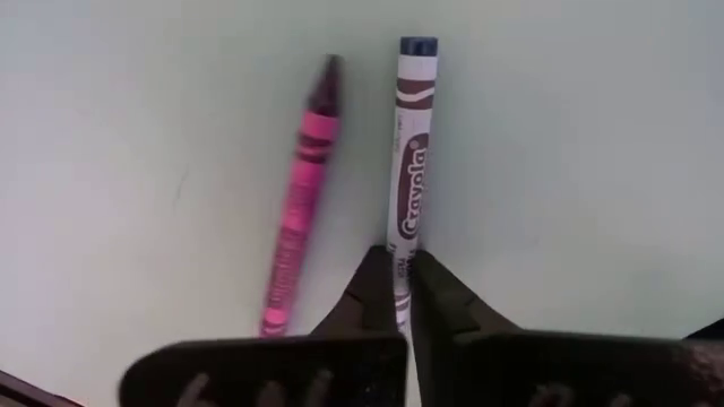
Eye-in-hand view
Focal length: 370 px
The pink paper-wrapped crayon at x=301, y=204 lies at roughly 10.4 cm from the camera.
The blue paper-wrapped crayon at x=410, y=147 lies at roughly 9.2 cm from the camera.
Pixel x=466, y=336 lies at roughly 6.0 cm from the camera.
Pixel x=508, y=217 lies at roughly 11.1 cm from the camera.
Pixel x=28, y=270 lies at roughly 11.6 cm from the camera.
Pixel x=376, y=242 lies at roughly 11.3 cm from the camera.
